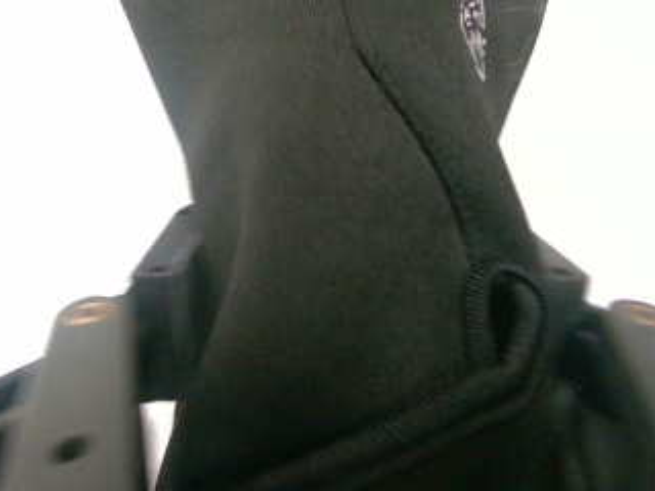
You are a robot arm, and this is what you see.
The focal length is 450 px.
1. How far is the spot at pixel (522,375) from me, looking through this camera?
70 millimetres
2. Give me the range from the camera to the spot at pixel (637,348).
68 millimetres
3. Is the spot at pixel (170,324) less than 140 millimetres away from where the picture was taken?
yep
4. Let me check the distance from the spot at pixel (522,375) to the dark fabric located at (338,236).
36 millimetres
